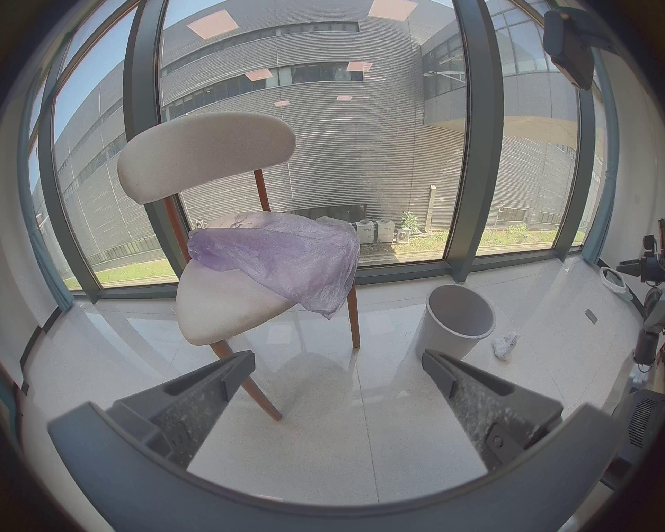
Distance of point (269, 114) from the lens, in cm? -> 56.5 cm
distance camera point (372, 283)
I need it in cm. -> 92.9 cm
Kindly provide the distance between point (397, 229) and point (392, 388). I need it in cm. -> 71.5 cm
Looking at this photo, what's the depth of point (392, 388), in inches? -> 19.6 in
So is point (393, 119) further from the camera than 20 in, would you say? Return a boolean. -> true
